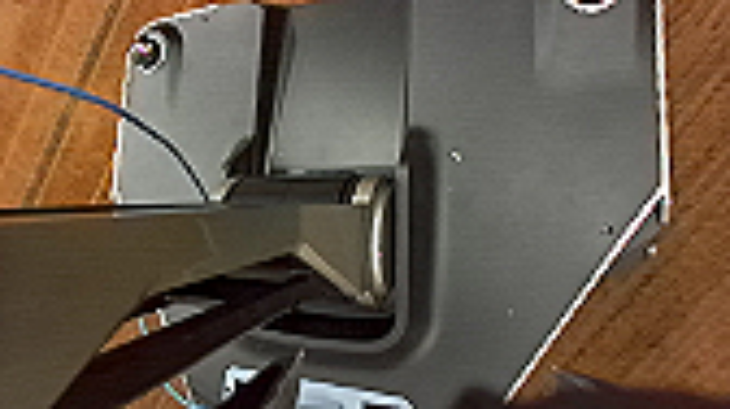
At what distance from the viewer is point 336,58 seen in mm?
473

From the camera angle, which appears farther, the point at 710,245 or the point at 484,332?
the point at 710,245

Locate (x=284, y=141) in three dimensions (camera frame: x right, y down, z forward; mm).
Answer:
(-103, -82, 509)

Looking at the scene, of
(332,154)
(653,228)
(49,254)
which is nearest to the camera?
(49,254)

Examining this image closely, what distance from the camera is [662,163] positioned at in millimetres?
329

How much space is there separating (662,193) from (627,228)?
0.04 m

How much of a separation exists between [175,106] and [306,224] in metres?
0.39

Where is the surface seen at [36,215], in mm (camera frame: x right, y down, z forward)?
(-99, 3, 119)

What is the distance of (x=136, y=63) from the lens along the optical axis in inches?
21.25

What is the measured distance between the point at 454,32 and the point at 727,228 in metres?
0.45

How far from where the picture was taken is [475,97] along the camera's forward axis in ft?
1.26

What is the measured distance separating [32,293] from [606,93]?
16.22 inches

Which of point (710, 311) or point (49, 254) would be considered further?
point (710, 311)

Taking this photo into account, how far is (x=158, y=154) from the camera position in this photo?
532 mm

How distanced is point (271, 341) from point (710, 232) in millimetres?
579

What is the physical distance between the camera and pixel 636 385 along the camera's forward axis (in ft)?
1.78

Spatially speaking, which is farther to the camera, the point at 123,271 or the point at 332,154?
the point at 332,154

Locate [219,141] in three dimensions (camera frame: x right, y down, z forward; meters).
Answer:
(-0.191, -0.083, 0.518)

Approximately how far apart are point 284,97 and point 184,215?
0.37m

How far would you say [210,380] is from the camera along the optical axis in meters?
0.47

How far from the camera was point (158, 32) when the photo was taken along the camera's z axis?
1.746 ft

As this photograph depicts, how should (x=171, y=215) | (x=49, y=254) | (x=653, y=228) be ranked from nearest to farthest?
(x=49, y=254) → (x=171, y=215) → (x=653, y=228)

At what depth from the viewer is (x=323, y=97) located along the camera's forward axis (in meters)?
0.49
